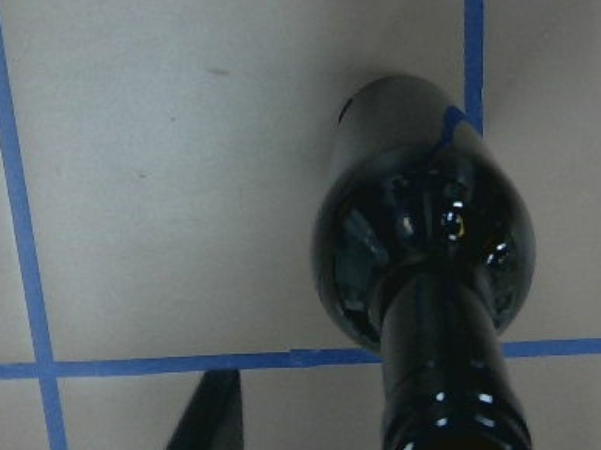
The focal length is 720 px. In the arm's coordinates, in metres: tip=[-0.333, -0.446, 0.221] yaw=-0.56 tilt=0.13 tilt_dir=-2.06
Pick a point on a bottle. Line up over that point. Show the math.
Bottle: pixel (423, 247)
Going straight down, the gripper lands at: (426, 392)
Offset right in the picture ~ 0.002 m
Offset up in the picture ~ 0.015 m
Picture right, in the arm's axes = (cos(yaw), sin(yaw)) = (cos(-0.56), sin(-0.56)) = (0.847, -0.531)
Picture up, in the arm's axes = (-sin(yaw), cos(yaw)) = (0.531, 0.847)
Move = offset right * picture right + offset up * picture up = 0.002 * (0.847, -0.531) + 0.015 * (0.531, 0.847) = (0.010, 0.012) m
Goal = tip + move = (-0.333, -0.446) + (0.010, 0.012) = (-0.323, -0.434) m
Distance to move = sqrt(0.010**2 + 0.012**2) = 0.016 m
Lined up before moving (within 0.02 m)? 0.016 < 0.02, so yes
